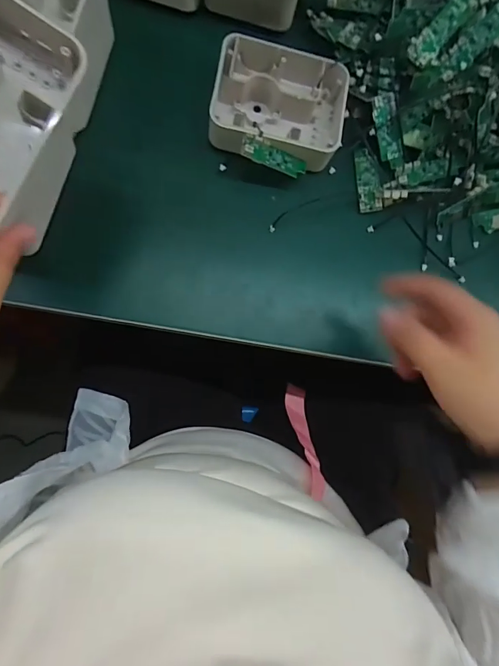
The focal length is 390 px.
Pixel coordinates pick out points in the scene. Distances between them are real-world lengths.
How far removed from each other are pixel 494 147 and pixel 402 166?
0.285 feet

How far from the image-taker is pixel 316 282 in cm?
40.4

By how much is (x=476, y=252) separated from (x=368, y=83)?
8.37 inches

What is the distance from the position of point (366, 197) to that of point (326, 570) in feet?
1.119

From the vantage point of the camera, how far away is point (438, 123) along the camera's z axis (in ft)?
1.310

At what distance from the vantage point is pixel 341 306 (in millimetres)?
404

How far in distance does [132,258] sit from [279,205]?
158mm

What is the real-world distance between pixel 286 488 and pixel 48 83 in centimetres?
35.7

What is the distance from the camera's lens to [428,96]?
0.384m

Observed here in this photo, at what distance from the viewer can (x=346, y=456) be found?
50.1 centimetres

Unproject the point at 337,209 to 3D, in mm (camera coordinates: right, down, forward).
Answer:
(92, -128, 410)

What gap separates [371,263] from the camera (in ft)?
1.343

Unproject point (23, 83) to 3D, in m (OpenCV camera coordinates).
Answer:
(-0.143, -0.159, 0.249)

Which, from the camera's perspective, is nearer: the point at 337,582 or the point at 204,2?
the point at 337,582

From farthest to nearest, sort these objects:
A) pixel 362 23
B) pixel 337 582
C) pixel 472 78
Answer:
pixel 362 23 → pixel 472 78 → pixel 337 582

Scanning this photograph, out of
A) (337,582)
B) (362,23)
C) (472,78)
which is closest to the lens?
(337,582)

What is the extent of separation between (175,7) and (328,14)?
167 millimetres

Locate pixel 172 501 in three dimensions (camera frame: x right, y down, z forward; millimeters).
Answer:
(-52, 115, 267)

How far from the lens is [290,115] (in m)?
0.401

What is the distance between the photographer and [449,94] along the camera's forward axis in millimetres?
379

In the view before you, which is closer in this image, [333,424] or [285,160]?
[285,160]

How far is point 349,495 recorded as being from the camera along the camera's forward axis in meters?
0.490
